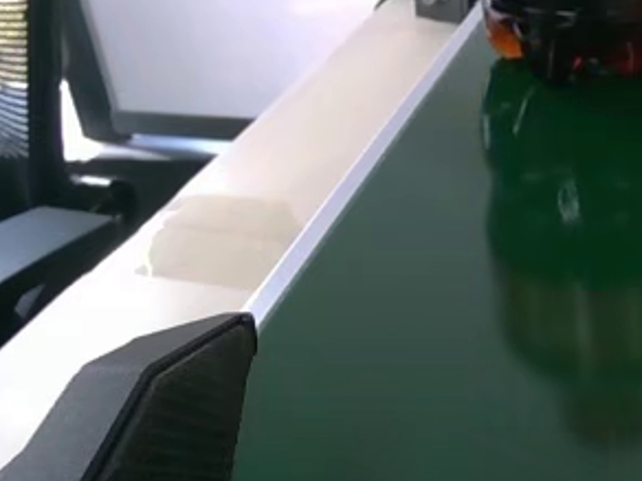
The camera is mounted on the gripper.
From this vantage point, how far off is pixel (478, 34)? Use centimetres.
about 30.3 cm
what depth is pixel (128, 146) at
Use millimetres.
about 1141 mm
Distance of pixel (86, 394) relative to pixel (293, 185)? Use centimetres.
about 30.2 cm
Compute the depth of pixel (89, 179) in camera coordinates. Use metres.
about 0.750 m
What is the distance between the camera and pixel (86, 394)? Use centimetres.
about 7.7 cm
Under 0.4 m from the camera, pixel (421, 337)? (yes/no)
yes
